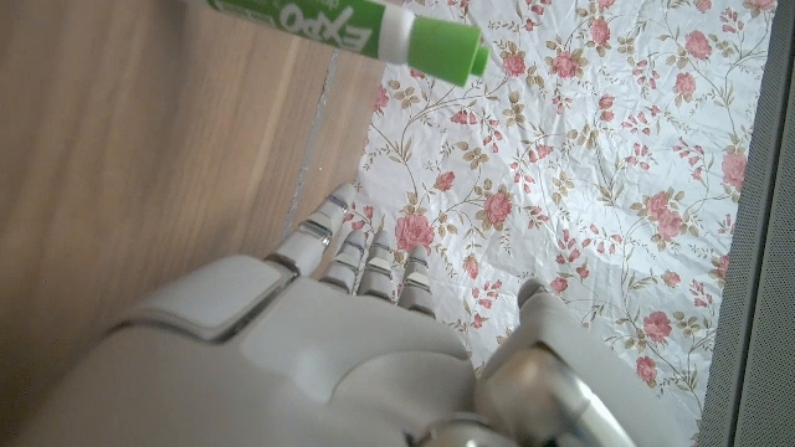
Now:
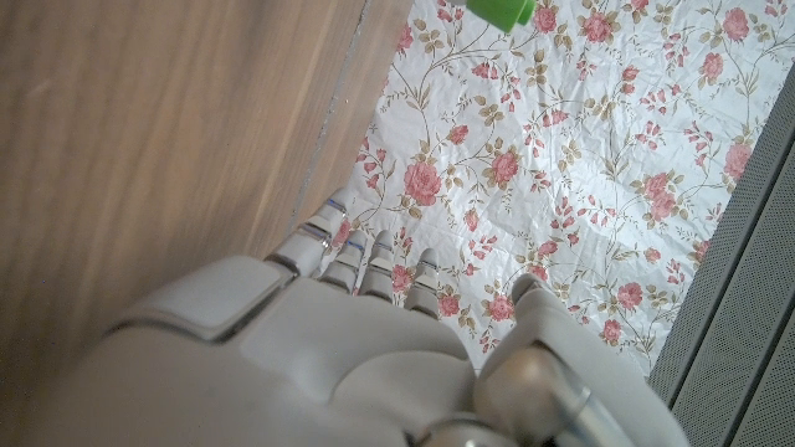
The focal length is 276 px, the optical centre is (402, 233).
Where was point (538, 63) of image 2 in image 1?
[514, 104]
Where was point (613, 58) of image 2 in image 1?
[586, 90]
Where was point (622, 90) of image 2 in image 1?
[602, 117]
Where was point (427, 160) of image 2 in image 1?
[417, 211]
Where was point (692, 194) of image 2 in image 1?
[697, 209]
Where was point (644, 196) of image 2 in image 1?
[647, 218]
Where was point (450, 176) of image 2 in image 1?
[442, 224]
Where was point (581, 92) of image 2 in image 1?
[562, 125]
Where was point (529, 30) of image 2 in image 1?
[500, 75]
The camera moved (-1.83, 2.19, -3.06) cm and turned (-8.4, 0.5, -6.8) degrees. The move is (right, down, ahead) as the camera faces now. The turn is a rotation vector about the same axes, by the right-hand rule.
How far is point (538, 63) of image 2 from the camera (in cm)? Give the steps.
Match in image 1: (514, 104)
Lens distortion: small, but non-square pixels can throw off triangulation
Estimated depth ≈ 56.9 cm
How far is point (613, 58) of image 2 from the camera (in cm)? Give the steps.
Match in image 1: (586, 90)
Lens distortion: small, but non-square pixels can throw off triangulation
Estimated depth ≈ 57.9 cm
